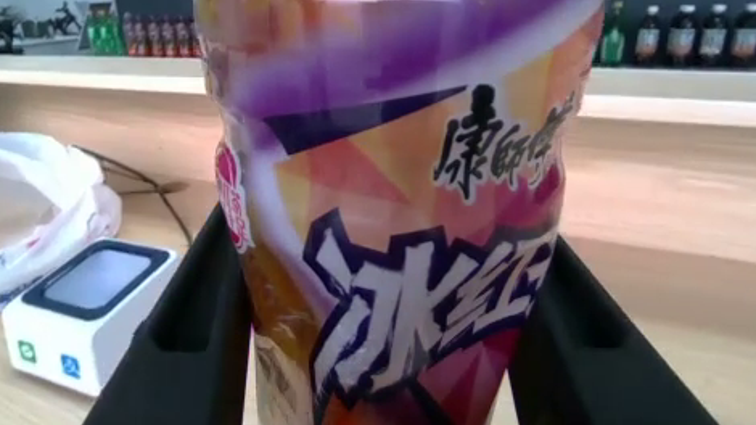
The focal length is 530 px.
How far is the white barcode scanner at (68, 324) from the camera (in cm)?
41.3
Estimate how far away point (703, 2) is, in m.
1.606
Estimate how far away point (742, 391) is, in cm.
36.0
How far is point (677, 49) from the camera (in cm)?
153.6
